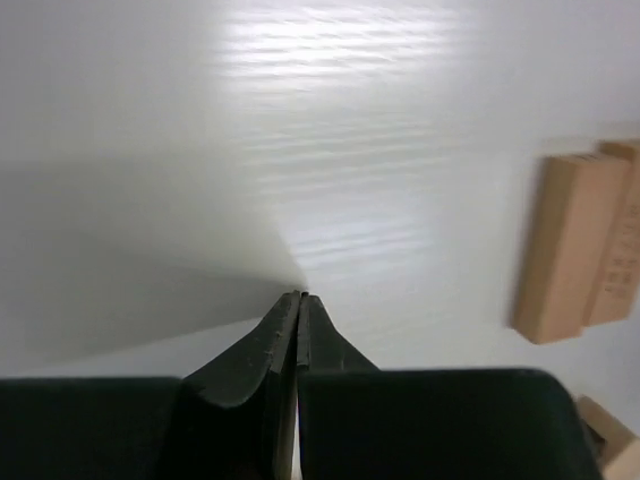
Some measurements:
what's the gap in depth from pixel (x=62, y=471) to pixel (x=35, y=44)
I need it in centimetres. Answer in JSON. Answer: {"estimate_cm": 7.6}
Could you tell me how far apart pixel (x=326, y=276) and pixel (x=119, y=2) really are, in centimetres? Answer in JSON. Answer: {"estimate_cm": 9.8}
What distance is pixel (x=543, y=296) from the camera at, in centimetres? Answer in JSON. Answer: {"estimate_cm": 17.1}
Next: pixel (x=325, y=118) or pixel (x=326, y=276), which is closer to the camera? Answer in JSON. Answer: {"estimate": "pixel (x=325, y=118)"}
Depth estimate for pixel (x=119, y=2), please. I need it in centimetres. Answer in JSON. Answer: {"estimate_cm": 10.7}
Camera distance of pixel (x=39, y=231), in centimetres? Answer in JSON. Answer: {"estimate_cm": 12.0}
